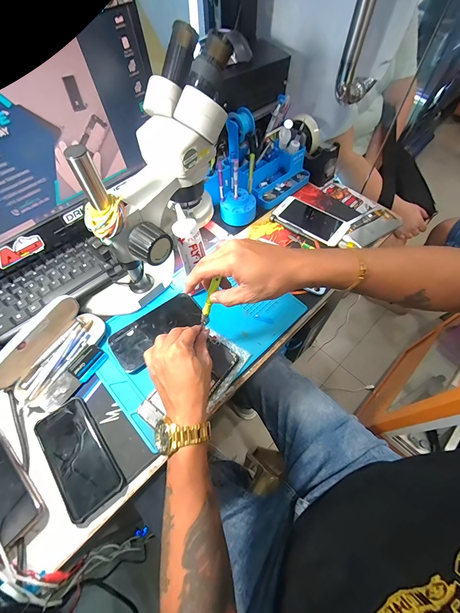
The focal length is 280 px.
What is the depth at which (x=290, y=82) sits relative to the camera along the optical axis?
2.177ft

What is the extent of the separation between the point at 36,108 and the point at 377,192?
0.85 m

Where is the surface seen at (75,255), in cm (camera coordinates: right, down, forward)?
(-27.7, -9.1, 50.4)

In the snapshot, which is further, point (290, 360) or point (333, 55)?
point (290, 360)

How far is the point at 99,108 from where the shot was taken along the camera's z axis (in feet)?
1.31

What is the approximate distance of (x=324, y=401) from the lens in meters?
0.58

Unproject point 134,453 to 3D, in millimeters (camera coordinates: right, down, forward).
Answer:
(-134, 206, 396)

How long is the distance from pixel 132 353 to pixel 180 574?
0.29 m

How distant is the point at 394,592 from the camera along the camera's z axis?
23.3 cm

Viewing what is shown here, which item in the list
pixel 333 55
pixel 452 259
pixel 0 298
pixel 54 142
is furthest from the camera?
pixel 333 55

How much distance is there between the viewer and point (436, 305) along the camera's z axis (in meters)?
0.34

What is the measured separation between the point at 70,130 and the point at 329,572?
648 millimetres

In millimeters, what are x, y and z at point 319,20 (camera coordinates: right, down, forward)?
(176, -564, 556)

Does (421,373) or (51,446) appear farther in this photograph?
(421,373)

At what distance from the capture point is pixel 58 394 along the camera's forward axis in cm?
42.5

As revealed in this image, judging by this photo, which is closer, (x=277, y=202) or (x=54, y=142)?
(x=54, y=142)

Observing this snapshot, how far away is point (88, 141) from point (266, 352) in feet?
1.39

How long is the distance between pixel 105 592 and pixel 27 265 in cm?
58.0

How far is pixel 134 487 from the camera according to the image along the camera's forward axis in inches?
14.96

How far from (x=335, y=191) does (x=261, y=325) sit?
0.40 meters

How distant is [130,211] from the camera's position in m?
0.37

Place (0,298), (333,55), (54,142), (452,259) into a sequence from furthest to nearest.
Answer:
(333,55) → (0,298) → (54,142) → (452,259)

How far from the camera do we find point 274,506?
0.49 meters
